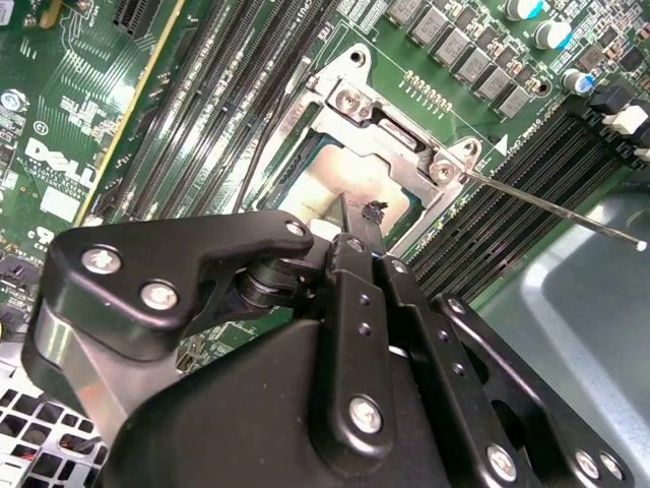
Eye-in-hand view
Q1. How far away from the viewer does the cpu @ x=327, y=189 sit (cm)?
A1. 15.6 cm.

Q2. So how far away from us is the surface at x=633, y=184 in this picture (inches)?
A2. 6.4 in.

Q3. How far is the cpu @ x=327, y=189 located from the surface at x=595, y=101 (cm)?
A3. 9.8 cm.

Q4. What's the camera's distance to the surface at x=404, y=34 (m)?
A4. 0.136 m.

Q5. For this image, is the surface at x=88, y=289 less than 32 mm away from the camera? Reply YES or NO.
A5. NO.

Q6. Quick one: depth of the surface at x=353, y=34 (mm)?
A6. 136 mm.

